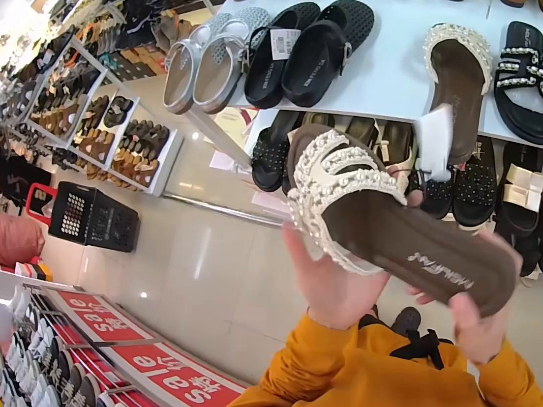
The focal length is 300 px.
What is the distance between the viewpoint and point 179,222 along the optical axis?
203.7cm

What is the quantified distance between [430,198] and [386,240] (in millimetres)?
388

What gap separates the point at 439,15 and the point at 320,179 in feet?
1.367

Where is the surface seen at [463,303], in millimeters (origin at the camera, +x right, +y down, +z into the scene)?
(142, 79, 188)

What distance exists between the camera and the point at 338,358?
1.152 ft

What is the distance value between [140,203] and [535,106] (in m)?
2.299

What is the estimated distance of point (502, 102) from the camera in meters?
0.285

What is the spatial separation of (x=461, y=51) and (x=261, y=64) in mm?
306

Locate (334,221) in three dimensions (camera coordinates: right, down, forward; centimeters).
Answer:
(5.8, 1.7, 27.6)

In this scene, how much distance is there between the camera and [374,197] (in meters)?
0.239

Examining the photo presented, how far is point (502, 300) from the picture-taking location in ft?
0.583

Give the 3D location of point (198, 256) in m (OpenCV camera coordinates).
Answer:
(-0.501, 0.344, 1.973)

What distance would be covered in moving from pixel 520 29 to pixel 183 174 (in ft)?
7.021

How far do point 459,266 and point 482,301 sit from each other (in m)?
0.037

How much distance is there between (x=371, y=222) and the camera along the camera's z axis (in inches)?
9.65

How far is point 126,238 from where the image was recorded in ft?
6.472

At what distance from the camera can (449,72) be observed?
325 mm

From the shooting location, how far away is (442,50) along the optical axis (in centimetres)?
34.4
